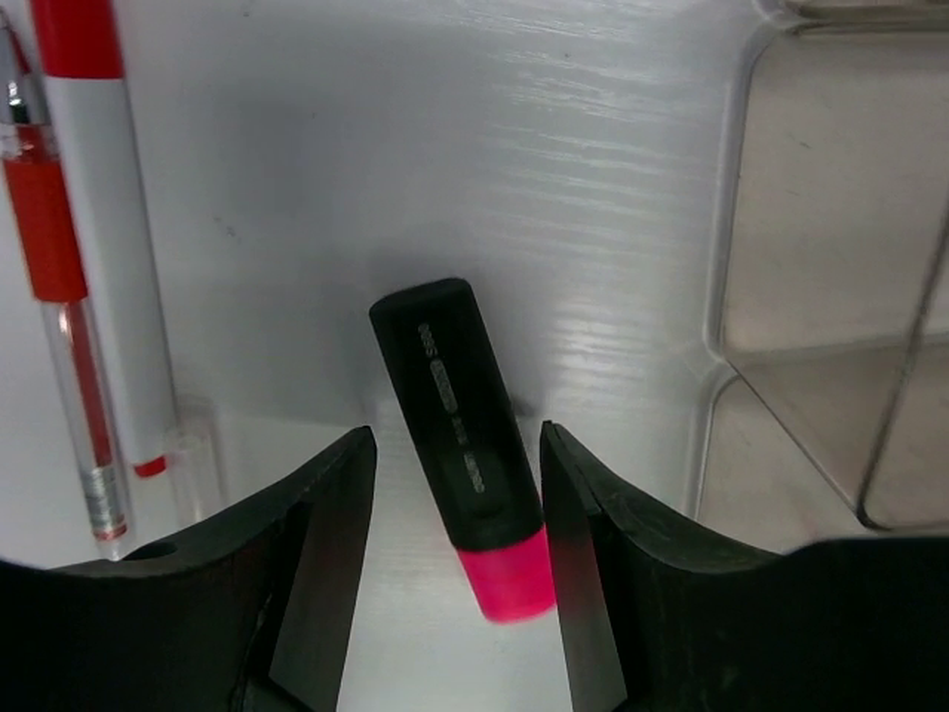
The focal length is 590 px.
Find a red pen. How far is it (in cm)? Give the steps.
Position in the image: (31, 156)
Edges: (32, 290), (84, 279)
Span in pixels = √((84 − 32)² + (290 − 279)²) = 53 px
Physical span ≈ 1.1 cm
Depth = focal length × physical span ÷ span in pixels = 590 × 1.1 ÷ 53 = 12.2 cm
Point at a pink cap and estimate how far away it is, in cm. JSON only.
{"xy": [512, 582], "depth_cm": 16.1}
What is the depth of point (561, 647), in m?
0.211
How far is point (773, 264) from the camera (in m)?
0.137
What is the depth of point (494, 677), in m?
0.217
